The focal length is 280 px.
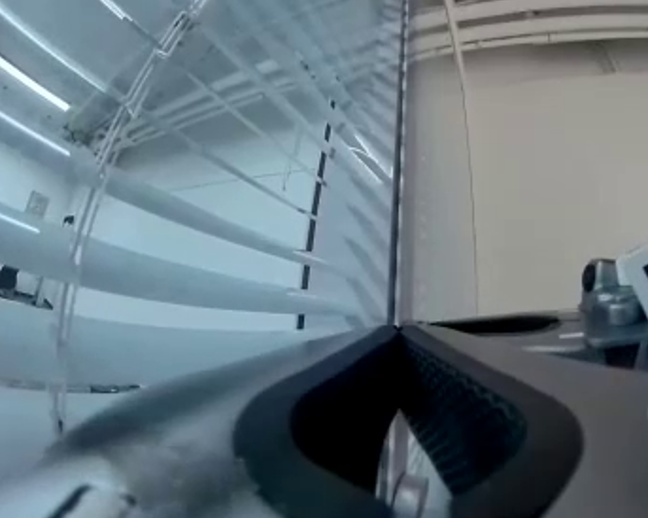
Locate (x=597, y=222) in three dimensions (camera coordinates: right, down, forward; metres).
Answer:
(1.331, -0.092, 1.018)

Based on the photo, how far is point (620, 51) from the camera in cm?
87.4

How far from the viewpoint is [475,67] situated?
4.404ft

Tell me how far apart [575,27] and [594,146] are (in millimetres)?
690

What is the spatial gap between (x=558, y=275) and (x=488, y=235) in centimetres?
40.3

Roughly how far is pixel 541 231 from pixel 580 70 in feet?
3.661

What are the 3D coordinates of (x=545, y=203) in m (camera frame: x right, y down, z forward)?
(1.101, -0.223, 1.151)

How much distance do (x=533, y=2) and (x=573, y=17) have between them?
1.029ft

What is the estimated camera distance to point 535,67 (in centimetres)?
116.7

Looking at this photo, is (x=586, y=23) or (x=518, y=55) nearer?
(x=586, y=23)

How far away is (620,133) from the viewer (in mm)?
931

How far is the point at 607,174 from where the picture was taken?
984 millimetres

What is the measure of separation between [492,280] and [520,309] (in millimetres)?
197

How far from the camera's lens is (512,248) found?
1226 millimetres

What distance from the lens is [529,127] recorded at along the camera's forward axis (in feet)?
3.897

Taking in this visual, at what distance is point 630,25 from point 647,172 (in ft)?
2.914

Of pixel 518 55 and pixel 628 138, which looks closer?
pixel 628 138

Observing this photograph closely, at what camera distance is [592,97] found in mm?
1004

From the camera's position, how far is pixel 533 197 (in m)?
1.179

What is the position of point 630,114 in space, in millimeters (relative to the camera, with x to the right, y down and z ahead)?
(1720, -702, 891)
